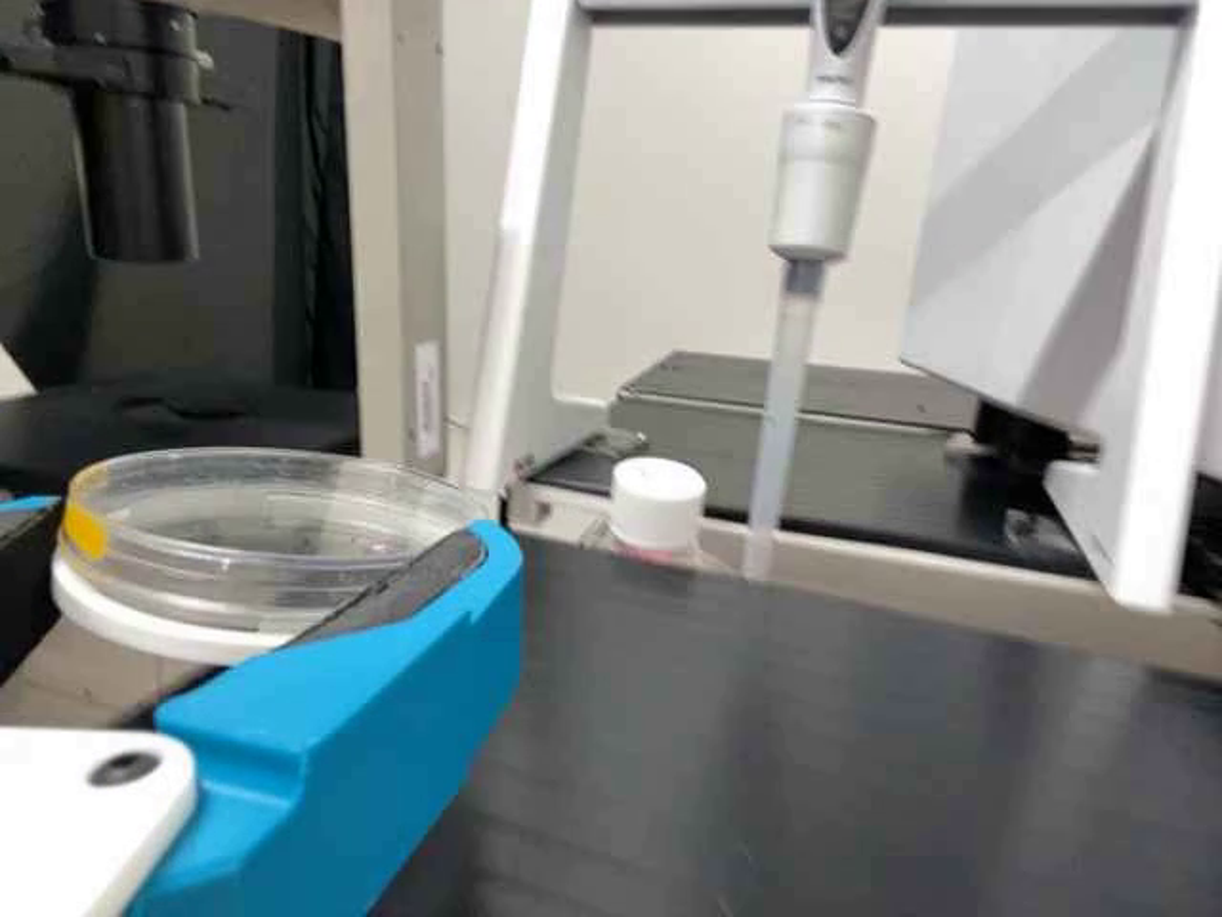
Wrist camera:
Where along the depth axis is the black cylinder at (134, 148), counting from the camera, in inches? 15.2 inches
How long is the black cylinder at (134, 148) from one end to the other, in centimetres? 7.2 centimetres
